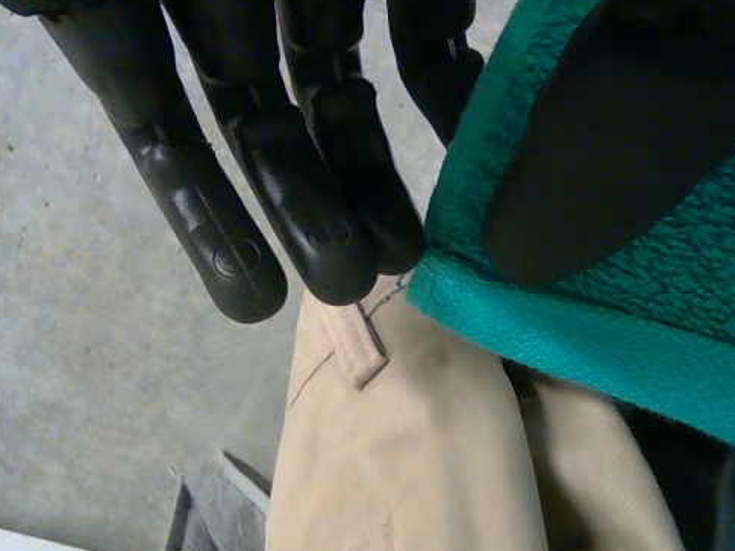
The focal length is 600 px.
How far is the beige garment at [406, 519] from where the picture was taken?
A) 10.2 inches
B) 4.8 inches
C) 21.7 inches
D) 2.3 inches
B
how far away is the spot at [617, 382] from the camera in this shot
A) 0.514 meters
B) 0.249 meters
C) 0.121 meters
C
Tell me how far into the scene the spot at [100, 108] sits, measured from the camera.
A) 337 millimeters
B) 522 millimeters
B
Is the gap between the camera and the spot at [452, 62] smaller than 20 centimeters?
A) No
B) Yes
B
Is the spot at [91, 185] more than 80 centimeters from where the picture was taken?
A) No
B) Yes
A
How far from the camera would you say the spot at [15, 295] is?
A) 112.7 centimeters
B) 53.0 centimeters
B
